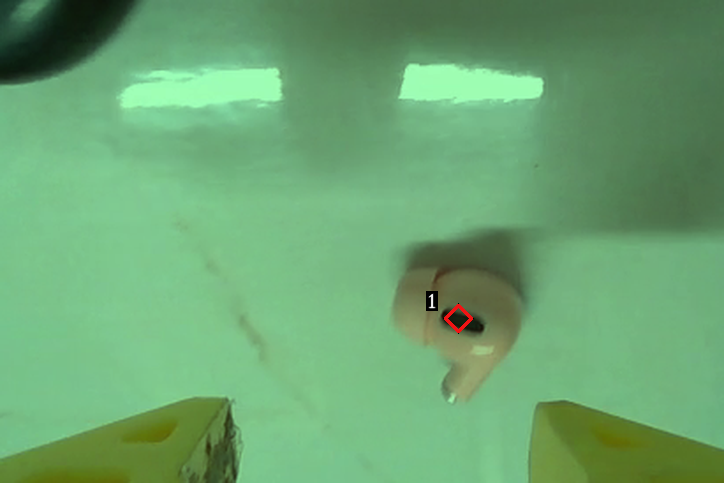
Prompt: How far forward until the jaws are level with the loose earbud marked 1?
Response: About 19 mm along the axis.

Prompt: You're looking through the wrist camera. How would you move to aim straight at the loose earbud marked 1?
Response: Just 12 mm to the right and 4 mm up.

